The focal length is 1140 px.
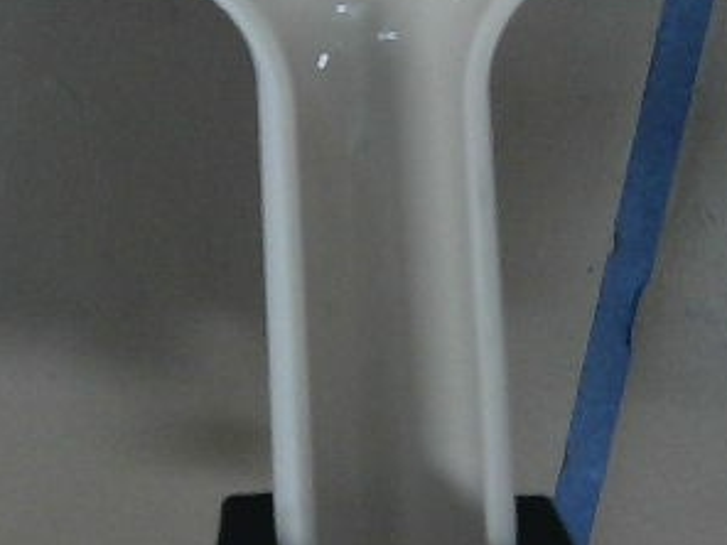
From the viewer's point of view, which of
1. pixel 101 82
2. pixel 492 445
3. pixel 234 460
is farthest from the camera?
pixel 234 460

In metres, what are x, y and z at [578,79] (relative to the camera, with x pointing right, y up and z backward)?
(0.045, 0.040, -0.238)

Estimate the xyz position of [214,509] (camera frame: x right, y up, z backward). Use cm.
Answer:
(-3.3, -5.2, -25.5)

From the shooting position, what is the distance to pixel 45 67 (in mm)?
228

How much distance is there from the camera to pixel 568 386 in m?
0.26

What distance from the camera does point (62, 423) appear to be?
0.25 metres

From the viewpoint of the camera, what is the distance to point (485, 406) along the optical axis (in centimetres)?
14.4

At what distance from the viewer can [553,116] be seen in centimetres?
23.9

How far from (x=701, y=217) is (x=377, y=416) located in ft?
0.41

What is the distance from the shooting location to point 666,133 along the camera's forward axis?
0.795ft

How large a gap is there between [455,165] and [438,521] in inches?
1.76

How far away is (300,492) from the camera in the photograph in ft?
0.47

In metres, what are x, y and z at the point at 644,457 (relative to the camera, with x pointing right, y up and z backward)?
(0.062, -0.040, -0.260)

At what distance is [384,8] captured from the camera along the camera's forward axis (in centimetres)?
15.1

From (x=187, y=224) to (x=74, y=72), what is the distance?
3.9 cm

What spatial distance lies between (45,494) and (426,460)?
5.19 inches

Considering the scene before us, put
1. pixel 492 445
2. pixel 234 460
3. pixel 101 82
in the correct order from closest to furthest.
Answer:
1. pixel 492 445
2. pixel 101 82
3. pixel 234 460

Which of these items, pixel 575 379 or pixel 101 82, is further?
pixel 575 379

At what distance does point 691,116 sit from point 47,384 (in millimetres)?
148

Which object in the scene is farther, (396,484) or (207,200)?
(207,200)

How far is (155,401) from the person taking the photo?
0.813ft

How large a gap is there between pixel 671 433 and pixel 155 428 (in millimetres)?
113

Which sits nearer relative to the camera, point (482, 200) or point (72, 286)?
point (482, 200)
